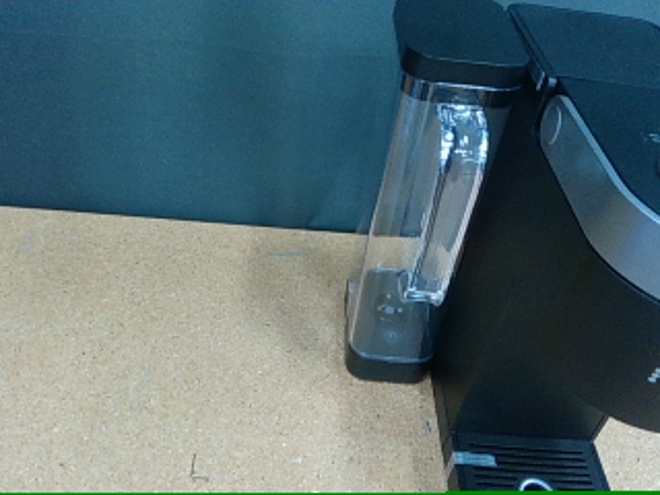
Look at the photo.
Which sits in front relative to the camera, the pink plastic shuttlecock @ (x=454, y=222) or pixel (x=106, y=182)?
No pink plastic shuttlecock in view, so I can't say.
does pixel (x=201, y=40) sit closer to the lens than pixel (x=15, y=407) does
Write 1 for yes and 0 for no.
0
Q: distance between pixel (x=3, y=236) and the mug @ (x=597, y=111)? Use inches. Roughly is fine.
I can't see the mug here.
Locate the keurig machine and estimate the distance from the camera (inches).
(x=568, y=248), 13 inches
